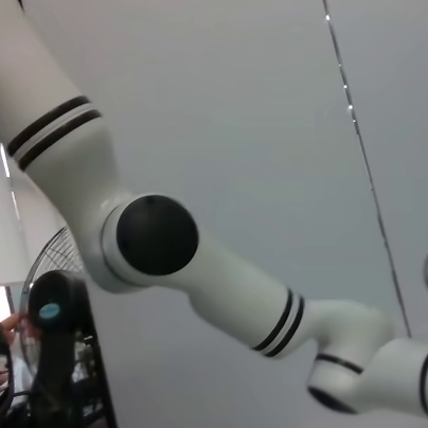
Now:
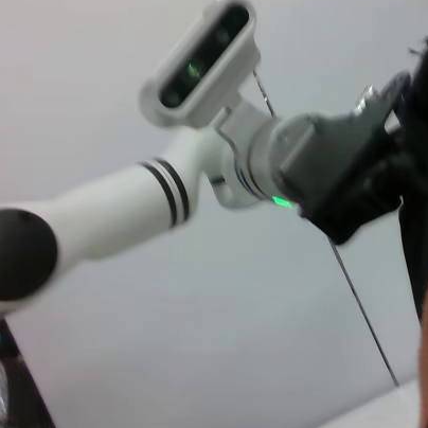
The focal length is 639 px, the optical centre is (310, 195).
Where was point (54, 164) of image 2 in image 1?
[162, 171]
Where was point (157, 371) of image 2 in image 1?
[217, 374]
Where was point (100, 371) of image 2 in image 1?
[166, 364]
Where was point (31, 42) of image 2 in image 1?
[162, 61]
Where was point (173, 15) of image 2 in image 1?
[289, 57]
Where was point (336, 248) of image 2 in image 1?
[399, 292]
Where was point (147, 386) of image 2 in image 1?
[206, 386]
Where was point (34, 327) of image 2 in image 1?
[117, 313]
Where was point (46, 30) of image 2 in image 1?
[177, 52]
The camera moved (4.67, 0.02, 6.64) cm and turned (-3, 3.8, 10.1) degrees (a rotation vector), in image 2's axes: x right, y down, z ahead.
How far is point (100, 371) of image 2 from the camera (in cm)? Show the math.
Same point in image 1: (166, 364)
Lens distortion: small
Corrected for the turn = (166, 364) rotated by (3, -3.8, -10.1) degrees = (152, 357)
Shift in x = 152 - 100 = 52 px
Pixels from centre = 152 - 310 = -158 px
Depth = (focal length * move right - pixels from centre * move ahead) / shift = (639 * 4.67 - (-158) * 6.64) / 52 = (2984.13 - (-1049.12)) / 52 = 4033.25 / 52 = 77.6 cm
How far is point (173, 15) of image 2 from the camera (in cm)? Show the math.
Same point in image 1: (289, 57)
Lens distortion: small
Corrected for the turn = (289, 57) rotated by (3, -3.8, -10.1) degrees = (219, 31)
Shift in x = 219 - 173 = 46 px
Pixels from centre = 219 - 310 = -91 px
Depth = (focal length * move right - pixels from centre * move ahead) / shift = (639 * 4.67 - (-91) * 6.64) / 46 = (2984.13 - (-604.24)) / 46 = 3588.37 / 46 = 78.0 cm
